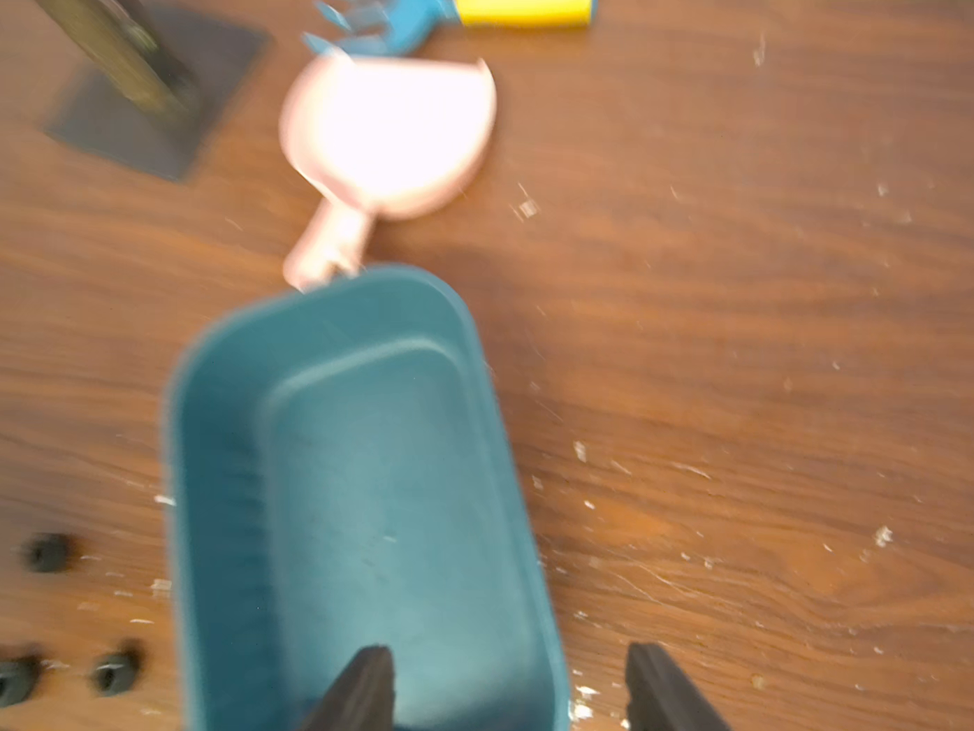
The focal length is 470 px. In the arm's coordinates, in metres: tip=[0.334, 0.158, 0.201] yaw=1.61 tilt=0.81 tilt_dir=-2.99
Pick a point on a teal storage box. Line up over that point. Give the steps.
Teal storage box: pixel (349, 528)
Going straight down, the gripper lands at: (534, 632)
Gap right in the image ~ -0.115 m
Gap up in the image ~ 0.049 m
Image right, in the arm's axes = (cos(yaw), sin(yaw)) = (cos(1.61), sin(1.61)) = (-0.039, 0.999)
Image up, in the arm's axes = (-sin(yaw), cos(yaw)) = (-0.999, -0.039)
Move = gap right * image right + gap up * image up = -0.115 * (-0.039, 0.999) + 0.049 * (-0.999, -0.039) = (-0.044, -0.117) m
New position = tip + move = (0.334, 0.158) + (-0.044, -0.117) = (0.290, 0.041) m
Length of the move = sqrt((-0.044)**2 + (-0.117)**2) = 0.125 m
Lined up to begin with (within 0.02 m)? 0.125 >= 0.02, so no
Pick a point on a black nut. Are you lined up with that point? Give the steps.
Black nut: pixel (51, 546)
Going straight down, the gripper lands at: (534, 632)
Gap right in the image ~ -0.310 m
Gap up in the image ~ 0.038 m
Image right, in the arm's axes = (cos(yaw), sin(yaw)) = (cos(1.61), sin(1.61)) = (-0.039, 0.999)
Image up, in the arm's axes = (-sin(yaw), cos(yaw)) = (-0.999, -0.039)
Move = gap right * image right + gap up * image up = -0.310 * (-0.039, 0.999) + 0.038 * (-0.999, -0.039) = (-0.026, -0.311) m
New position = tip + move = (0.334, 0.158) + (-0.026, -0.311) = (0.308, -0.153) m
Length of the move = sqrt((-0.026)**2 + (-0.311)**2) = 0.312 m
Lined up (within 0.02 m)? 0.312 >= 0.02, so no
